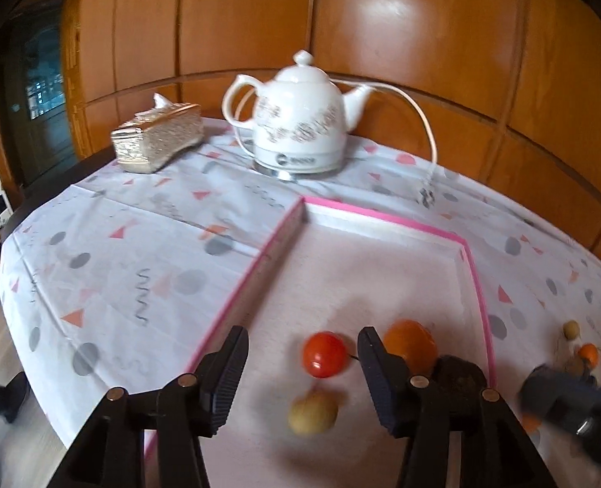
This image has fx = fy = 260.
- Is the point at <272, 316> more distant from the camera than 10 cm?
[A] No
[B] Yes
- B
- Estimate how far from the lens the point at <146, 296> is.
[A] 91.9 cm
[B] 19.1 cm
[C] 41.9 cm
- B
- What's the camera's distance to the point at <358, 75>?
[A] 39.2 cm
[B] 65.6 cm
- A
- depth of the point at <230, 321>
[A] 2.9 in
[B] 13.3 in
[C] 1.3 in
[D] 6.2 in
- D
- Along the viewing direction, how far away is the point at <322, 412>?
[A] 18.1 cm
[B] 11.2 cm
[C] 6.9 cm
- B
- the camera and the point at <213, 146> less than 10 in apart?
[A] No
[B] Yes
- A
